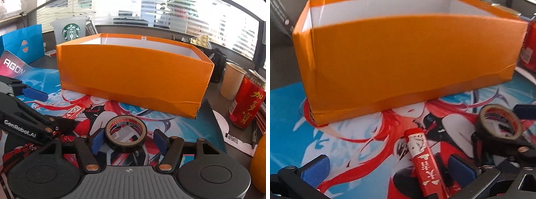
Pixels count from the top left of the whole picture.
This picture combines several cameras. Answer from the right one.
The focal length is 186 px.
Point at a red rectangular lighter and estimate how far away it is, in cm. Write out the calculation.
Position in the image: (424, 168)
Edges: (412, 170), (435, 161)
Apparent size = √((435 − 412)² + (170 − 161)²) = 25 px
Actual size ≈ 2.1 cm
Distance = focal length × actual size ÷ apparent size = 186 × 2.1 ÷ 25 = 15.6 cm
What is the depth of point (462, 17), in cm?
15.3
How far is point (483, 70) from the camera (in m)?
0.212
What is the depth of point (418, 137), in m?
0.168
